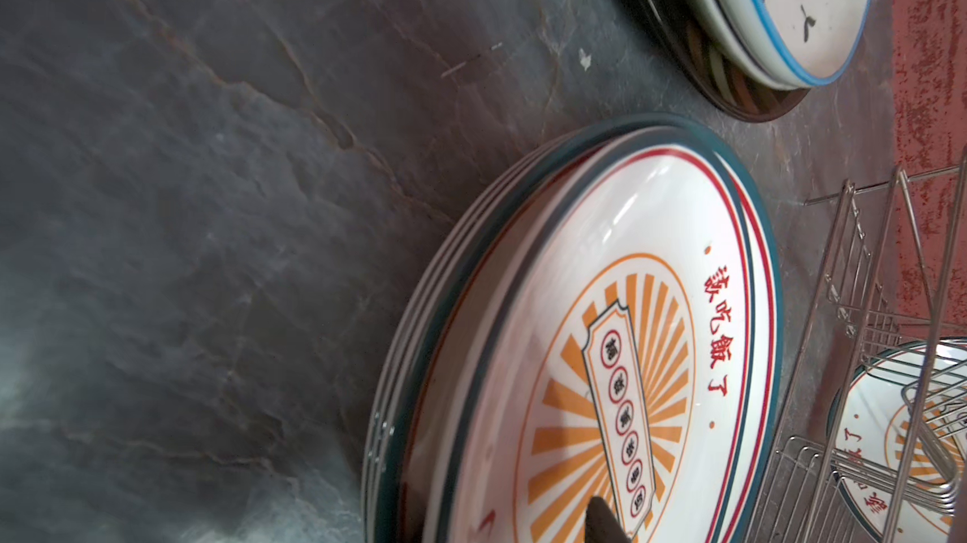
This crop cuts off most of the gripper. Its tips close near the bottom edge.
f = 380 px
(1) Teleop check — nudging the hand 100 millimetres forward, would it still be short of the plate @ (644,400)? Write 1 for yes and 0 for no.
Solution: 0
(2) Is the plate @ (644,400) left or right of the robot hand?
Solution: Right
